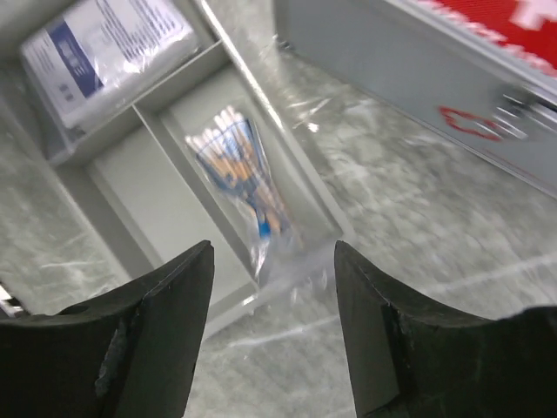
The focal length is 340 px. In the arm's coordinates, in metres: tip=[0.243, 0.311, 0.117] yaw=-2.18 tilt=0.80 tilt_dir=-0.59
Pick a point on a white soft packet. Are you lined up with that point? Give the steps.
White soft packet: at (93, 58)
Where the gripper would land if lowered straight down: (282, 221)
Offset right in the image ≈ -0.111 m
Offset up in the image ≈ 0.103 m
Image right, in the arm's axes = (cos(yaw), sin(yaw)) = (cos(-2.18), sin(-2.18)) = (-0.572, -0.820)
Image up, in the arm's axes = (-sin(yaw), cos(yaw)) = (0.820, -0.572)
Move = offset right × image right + offset up × image up = -0.111 × (-0.572, -0.820) + 0.103 × (0.820, -0.572) = (0.148, 0.032) m
New position = tip + move = (0.243, 0.311) + (0.148, 0.032) = (0.391, 0.343) m
Distance to move = √(0.148² + 0.032²) = 0.151 m
Lined up (within 0.02 m)? 0.151 ≥ 0.02, so no
